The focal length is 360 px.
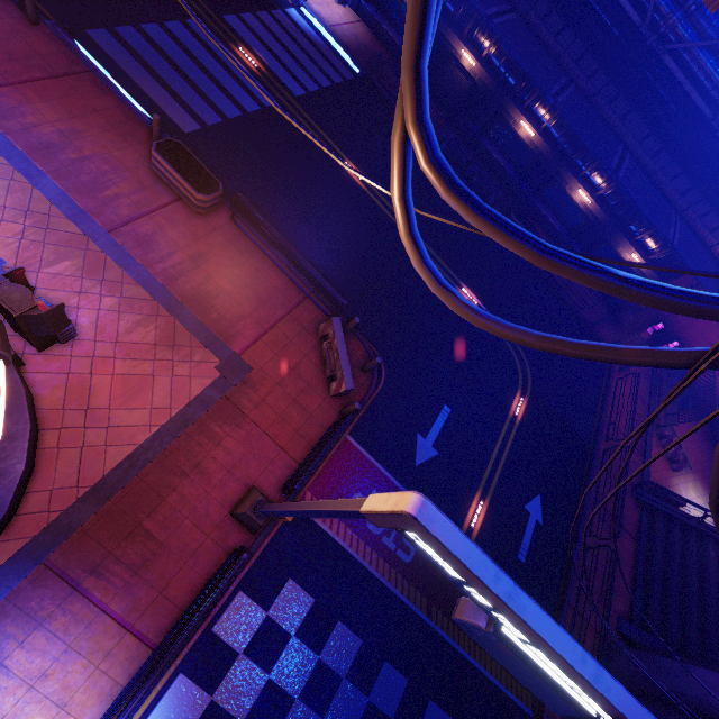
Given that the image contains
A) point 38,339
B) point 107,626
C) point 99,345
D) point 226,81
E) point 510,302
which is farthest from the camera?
point 510,302

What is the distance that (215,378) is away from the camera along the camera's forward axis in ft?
33.6

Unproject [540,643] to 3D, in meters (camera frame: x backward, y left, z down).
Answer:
(-3.89, -1.96, 3.07)

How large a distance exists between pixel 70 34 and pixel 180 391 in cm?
1292

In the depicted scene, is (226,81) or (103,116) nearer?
(103,116)

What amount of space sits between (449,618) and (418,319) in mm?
10623

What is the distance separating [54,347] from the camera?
8680 millimetres

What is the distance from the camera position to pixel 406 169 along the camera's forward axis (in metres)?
3.46

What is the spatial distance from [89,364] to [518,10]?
24.1 m

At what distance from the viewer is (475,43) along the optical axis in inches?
780

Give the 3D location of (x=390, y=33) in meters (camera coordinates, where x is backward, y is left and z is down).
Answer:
(-21.16, -1.82, -19.21)

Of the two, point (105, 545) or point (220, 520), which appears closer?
point (105, 545)

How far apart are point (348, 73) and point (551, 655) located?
24.1 meters

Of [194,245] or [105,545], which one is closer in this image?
[105,545]

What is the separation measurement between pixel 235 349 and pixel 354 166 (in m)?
11.1

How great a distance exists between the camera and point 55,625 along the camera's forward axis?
713cm

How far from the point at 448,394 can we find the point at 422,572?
21.0ft

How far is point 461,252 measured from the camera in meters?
18.5

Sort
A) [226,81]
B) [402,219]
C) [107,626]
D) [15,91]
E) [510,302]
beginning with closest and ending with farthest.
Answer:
1. [402,219]
2. [107,626]
3. [15,91]
4. [226,81]
5. [510,302]

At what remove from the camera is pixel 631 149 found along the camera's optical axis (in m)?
18.6

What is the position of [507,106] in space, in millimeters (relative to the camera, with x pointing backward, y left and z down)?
(-20219, -8309, -14248)

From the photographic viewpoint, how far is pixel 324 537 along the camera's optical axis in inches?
408

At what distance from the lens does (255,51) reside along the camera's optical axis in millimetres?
16203
